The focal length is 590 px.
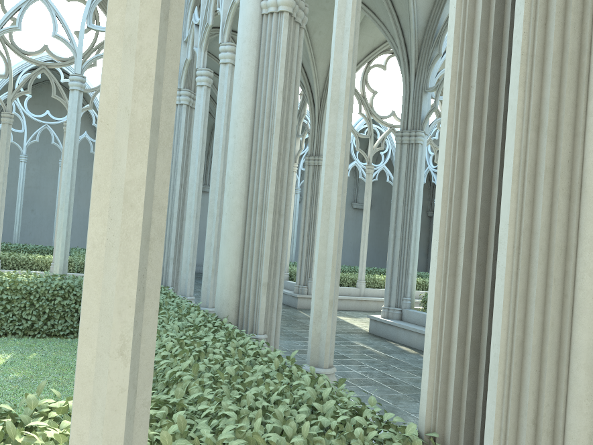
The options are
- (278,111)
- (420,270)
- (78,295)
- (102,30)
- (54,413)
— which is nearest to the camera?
(54,413)

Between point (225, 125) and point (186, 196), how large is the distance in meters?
2.98

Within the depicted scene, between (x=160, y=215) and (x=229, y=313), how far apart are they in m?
4.05

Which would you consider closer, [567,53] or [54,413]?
[567,53]

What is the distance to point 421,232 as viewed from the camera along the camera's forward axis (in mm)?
32376

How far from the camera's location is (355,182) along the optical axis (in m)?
30.8

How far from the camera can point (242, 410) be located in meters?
2.61

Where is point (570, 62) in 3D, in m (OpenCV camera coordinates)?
(0.97, -0.57, 2.10)

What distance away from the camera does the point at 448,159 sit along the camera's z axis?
252 centimetres

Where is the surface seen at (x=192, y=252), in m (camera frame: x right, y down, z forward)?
(-1.47, 0.42, 8.48)

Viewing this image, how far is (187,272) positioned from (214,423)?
19.6ft

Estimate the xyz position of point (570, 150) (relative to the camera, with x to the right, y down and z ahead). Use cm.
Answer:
(97, -26, 210)

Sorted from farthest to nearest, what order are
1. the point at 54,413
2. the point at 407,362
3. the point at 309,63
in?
the point at 309,63 → the point at 407,362 → the point at 54,413

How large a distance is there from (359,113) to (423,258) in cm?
1727

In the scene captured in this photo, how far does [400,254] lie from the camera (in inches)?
458

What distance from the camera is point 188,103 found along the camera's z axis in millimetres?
9892

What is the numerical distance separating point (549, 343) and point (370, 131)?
15140 mm

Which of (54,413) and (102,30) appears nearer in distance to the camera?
(54,413)

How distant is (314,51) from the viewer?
15.3 metres

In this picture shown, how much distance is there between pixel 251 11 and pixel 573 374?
467 centimetres

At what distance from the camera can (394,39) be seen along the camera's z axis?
39.7 feet

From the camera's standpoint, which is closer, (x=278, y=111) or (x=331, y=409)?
(x=331, y=409)

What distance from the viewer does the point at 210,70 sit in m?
8.61
